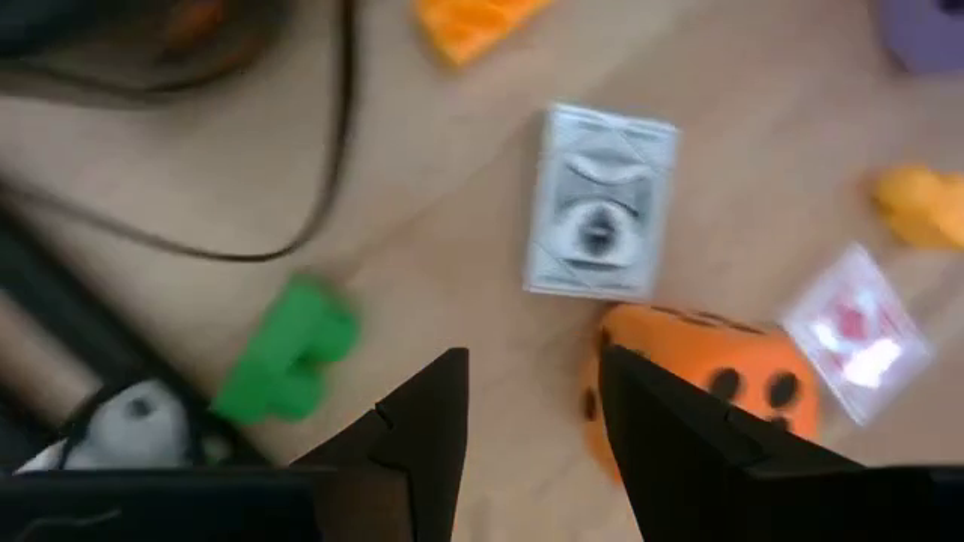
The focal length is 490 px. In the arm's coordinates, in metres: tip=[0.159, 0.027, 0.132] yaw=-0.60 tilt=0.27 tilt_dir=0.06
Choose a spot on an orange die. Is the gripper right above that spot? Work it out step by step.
Orange die: pixel (722, 378)
Where the gripper would land: (448, 267)
Offset right in the image ≈ 0.092 m
Offset up in the image ≈ -0.034 m
Image right, in the arm's axes = (cos(yaw), sin(yaw)) = (cos(-0.60), sin(-0.60)) = (0.825, -0.565)
Image up, in the arm's axes = (-sin(yaw), cos(yaw)) = (0.565, 0.825)
Move = offset right * image right + offset up * image up = 0.092 * (0.825, -0.565) + (-0.034) * (0.565, 0.825) = (0.057, -0.080) m
Goal = tip + move = (0.159, 0.027) + (0.057, -0.080) = (0.216, -0.053) m
Length of the move = sqrt(0.057^2 + (-0.080)^2) = 0.098 m
Lined up (within 0.02 m)? 0.098 >= 0.02, so no
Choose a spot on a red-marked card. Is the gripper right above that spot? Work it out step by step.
Red-marked card: pixel (851, 319)
Where the gripper would land: (448, 267)
Offset right in the image ≈ 0.245 m
Offset up in the image ≈ -0.043 m
Image right, in the arm's axes = (cos(yaw), sin(yaw)) = (cos(-0.60), sin(-0.60)) = (0.825, -0.565)
Image up, in the arm's axes = (-sin(yaw), cos(yaw)) = (0.565, 0.825)
Move = offset right * image right + offset up * image up = 0.245 * (0.825, -0.565) + (-0.043) * (0.565, 0.825) = (0.178, -0.174) m
Goal = tip + move = (0.159, 0.027) + (0.178, -0.174) = (0.337, -0.147) m
Length of the move = sqrt(0.178^2 + (-0.174)^2) = 0.249 m
Lined up (within 0.02 m)? 0.249 >= 0.02, so no
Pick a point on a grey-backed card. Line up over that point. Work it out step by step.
Grey-backed card: pixel (601, 225)
Where the gripper would land: (448, 267)
Offset right in the image ≈ 0.071 m
Offset up in the image ≈ 0.020 m
Image right, in the arm's axes = (cos(yaw), sin(yaw)) = (cos(-0.60), sin(-0.60)) = (0.825, -0.565)
Image up, in the arm's axes = (-sin(yaw), cos(yaw)) = (0.565, 0.825)
Move = offset right * image right + offset up * image up = 0.071 * (0.825, -0.565) + 0.020 * (0.565, 0.825) = (0.070, -0.024) m
Goal = tip + move = (0.159, 0.027) + (0.070, -0.024) = (0.229, 0.003) m
Length of the move = sqrt(0.070^2 + (-0.024)^2) = 0.074 m
Lined up before moving (within 0.02 m)? 0.074 >= 0.02, so no
